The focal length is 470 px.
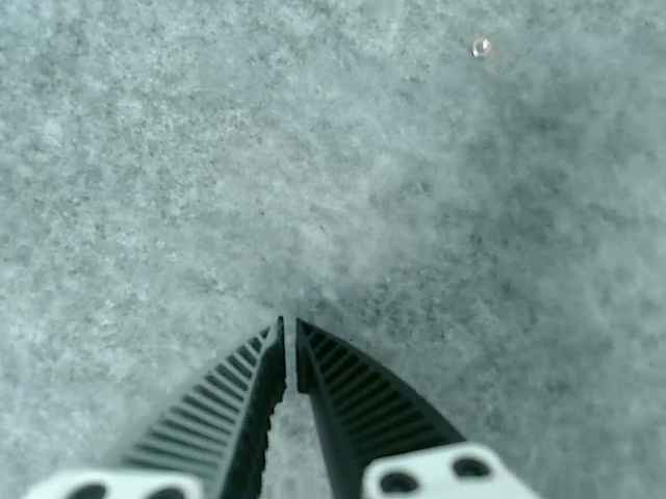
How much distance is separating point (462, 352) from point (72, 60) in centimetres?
13.7

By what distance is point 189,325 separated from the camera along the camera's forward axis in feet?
0.440

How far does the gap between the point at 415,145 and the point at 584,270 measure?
63 millimetres

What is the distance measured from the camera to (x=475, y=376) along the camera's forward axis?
0.459 ft

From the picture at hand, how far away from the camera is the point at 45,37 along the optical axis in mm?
127

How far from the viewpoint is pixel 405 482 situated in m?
0.073

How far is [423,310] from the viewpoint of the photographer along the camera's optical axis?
0.452 ft

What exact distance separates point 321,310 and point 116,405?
0.208 ft

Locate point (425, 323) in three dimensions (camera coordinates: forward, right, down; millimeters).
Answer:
(138, 27, 22)

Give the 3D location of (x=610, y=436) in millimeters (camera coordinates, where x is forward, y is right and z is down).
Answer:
(144, 85, 57)

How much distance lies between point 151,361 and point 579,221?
13.1 cm

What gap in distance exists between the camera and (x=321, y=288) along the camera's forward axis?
13.6 cm

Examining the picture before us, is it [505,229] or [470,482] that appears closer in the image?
[470,482]

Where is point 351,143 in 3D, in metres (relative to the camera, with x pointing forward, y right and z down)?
(0.134, 0.006, -0.030)

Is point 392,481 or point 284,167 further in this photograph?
point 284,167

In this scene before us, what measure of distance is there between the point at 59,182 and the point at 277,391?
82 millimetres

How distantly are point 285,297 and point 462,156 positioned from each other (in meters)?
0.066

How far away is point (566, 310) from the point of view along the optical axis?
0.462ft

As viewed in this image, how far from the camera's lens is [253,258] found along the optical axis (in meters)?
0.134

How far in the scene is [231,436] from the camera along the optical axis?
0.083 metres
